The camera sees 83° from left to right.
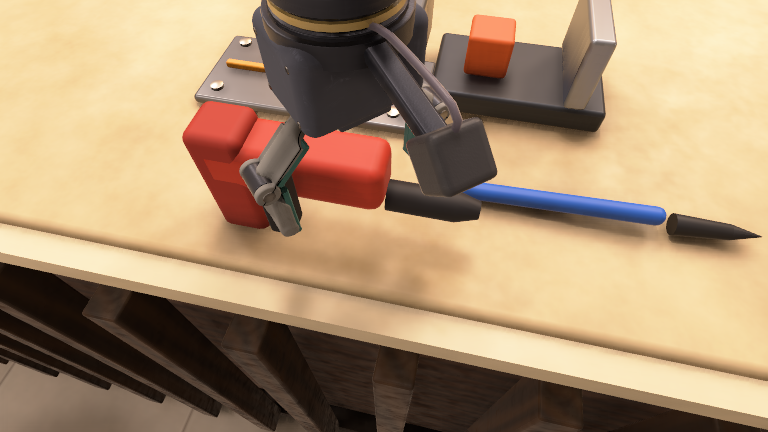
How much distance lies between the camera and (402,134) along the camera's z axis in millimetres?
501

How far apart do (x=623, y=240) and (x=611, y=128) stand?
0.513ft

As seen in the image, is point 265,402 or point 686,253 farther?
point 265,402

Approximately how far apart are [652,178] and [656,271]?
11.7 cm

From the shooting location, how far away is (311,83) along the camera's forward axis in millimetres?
186

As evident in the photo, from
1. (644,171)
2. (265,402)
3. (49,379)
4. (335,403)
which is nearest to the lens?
(644,171)

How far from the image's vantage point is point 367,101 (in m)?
0.21

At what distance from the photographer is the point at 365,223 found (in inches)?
17.01

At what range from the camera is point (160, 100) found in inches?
21.01

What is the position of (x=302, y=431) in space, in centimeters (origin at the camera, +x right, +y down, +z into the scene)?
(-23.2, 61.4, 122.9)

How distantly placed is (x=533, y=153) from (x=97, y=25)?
0.63 meters

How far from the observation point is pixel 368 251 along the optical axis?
41.4cm

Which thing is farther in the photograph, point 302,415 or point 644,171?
point 302,415

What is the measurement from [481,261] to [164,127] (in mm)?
393

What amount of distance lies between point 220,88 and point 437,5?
0.35m

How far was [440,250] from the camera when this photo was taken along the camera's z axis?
41.5cm

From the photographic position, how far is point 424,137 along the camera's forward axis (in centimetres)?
15.4

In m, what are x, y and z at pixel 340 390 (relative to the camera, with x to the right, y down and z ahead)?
(-0.103, 0.414, 1.023)

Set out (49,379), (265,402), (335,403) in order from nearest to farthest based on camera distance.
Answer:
1. (265,402)
2. (335,403)
3. (49,379)

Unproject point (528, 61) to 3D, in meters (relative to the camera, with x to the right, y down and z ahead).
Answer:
(0.177, -0.189, 0.529)

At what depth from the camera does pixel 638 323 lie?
374 mm

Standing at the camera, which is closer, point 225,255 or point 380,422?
point 225,255

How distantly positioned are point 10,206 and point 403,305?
415 millimetres
